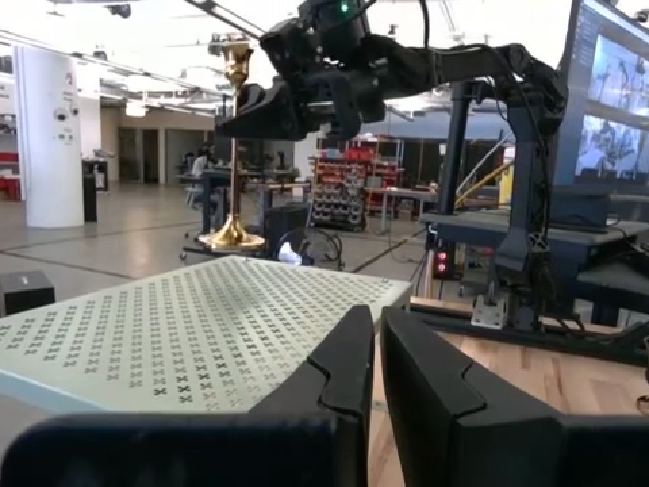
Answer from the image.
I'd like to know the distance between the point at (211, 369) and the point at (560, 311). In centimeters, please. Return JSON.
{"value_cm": 74.3}
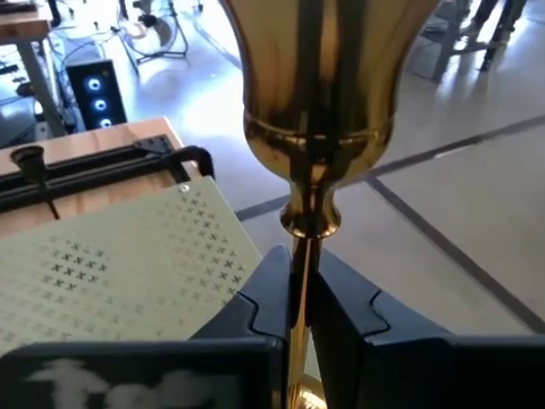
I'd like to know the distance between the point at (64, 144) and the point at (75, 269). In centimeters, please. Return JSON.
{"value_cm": 48.3}
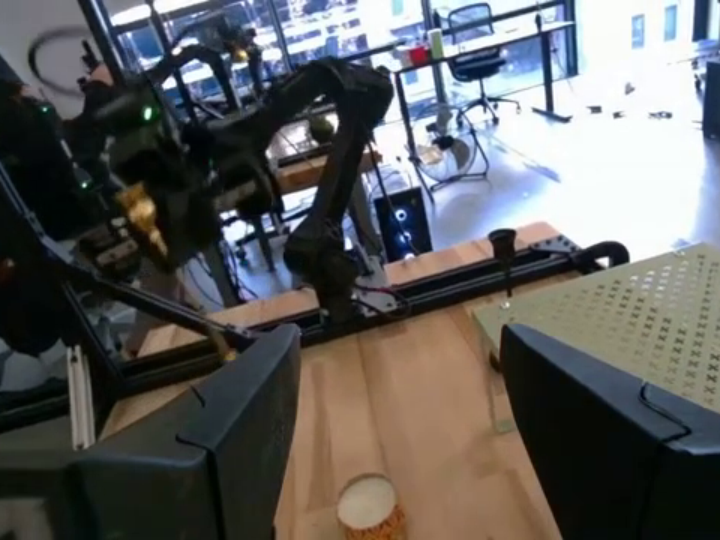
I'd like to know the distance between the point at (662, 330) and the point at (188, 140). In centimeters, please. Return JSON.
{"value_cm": 48.2}
